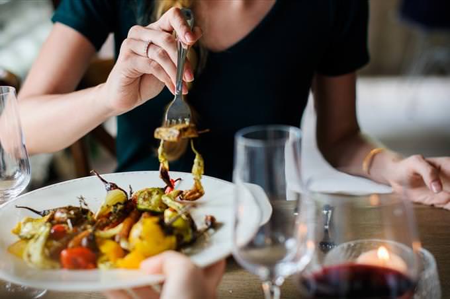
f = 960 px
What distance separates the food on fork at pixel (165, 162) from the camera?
Roughly 1308 millimetres.
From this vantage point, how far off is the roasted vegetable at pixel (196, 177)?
1275 millimetres.
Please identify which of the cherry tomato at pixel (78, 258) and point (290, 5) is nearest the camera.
It's the cherry tomato at pixel (78, 258).
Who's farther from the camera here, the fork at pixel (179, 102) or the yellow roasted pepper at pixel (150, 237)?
The farther one is the fork.
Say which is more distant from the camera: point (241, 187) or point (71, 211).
It would be point (71, 211).
